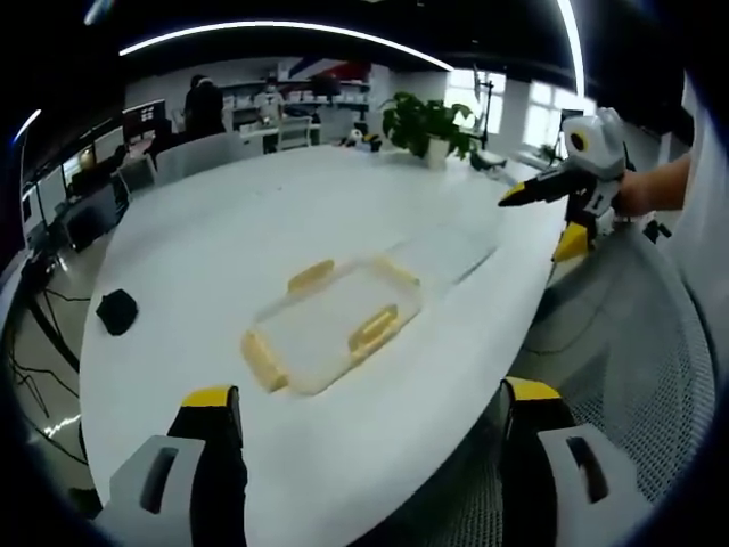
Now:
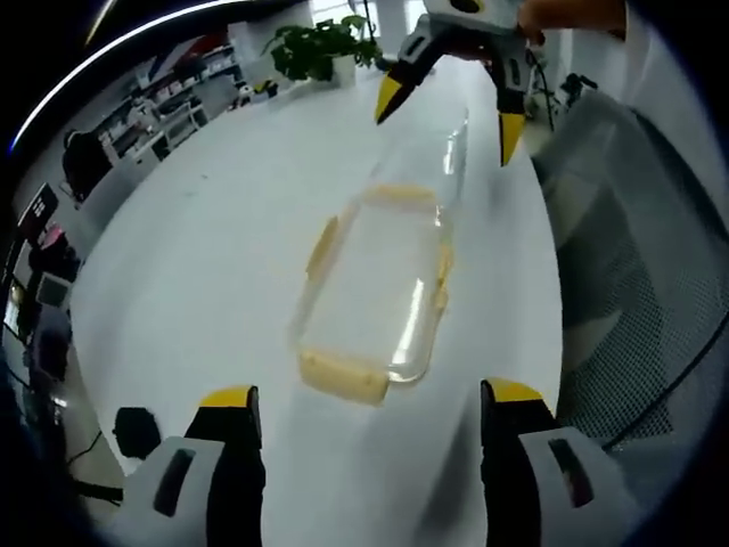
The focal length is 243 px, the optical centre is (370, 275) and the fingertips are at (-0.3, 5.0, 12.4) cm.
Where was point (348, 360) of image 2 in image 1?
[271, 350]
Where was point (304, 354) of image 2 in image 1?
[251, 331]
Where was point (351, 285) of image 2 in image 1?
[313, 311]
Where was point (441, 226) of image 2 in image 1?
[410, 307]
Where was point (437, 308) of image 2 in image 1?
[355, 356]
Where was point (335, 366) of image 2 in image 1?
[261, 348]
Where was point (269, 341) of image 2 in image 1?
[239, 313]
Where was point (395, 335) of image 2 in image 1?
[314, 358]
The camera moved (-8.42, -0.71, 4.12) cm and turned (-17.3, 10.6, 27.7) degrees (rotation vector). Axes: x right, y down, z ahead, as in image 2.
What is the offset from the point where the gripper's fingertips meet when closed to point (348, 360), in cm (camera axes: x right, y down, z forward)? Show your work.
Match in image 1: (271, 350)
Lens distortion: small
Without the rotation = (271, 350) rotated by (17.3, -10.6, -27.7) degrees = (256, 327)
Parallax in x = 256 - 348 = -92 px
Pixels from centre = 256 - 370 = -114 px
Depth = (focal length · move right - pixels from centre · move ahead) / parallax = (243 · (-8.42) - (-114) · 4.12) / (-92) = (-2046.06 - (-469.68)) / (-92) = -1576.38 / (-92) = 17.1 cm
Right of the camera ≈ -1.6 cm
Down from the camera ≈ 6.3 cm
From the fingertips = (right, down, depth) - fingertips = (-1.6, 6.3, 17.1) - (-0.3, 5.0, 12.4) = (-1.3, 1.3, 4.7) cm
Between the fingers? no
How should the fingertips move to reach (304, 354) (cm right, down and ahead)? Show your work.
Match in image 1: (251, 331)
Lens distortion: too large to triangulate
Estimated depth ≈ 17.1 cm
Right of the camera ≈ -5.0 cm
Down from the camera ≈ 6.0 cm
From the fingertips = (right, down, depth) - fingertips = (-5.0, 6.0, 17.1) - (-0.3, 5.0, 12.4) = (-4.7, 1.0, 4.7) cm
Between the fingers? no
